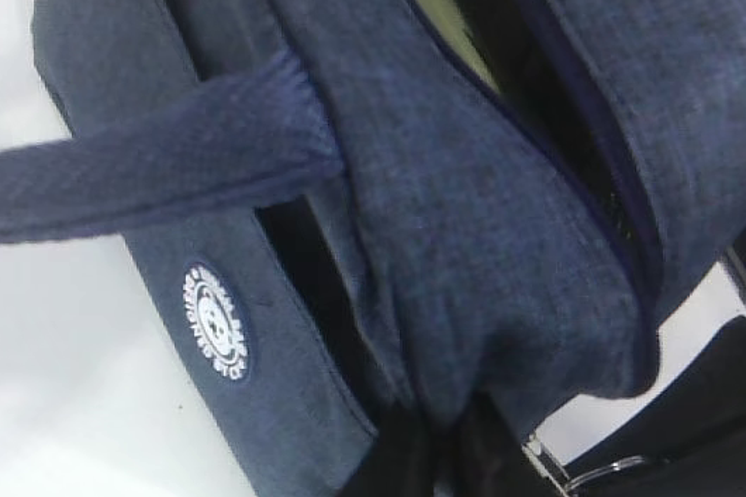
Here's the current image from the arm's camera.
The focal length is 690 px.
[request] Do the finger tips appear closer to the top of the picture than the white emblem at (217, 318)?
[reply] no
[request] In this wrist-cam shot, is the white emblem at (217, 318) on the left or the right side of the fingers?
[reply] left
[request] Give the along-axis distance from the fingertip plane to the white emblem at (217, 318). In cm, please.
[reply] roughly 2.4 centimetres
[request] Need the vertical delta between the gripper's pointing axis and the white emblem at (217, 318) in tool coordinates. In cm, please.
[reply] up 1.6 centimetres
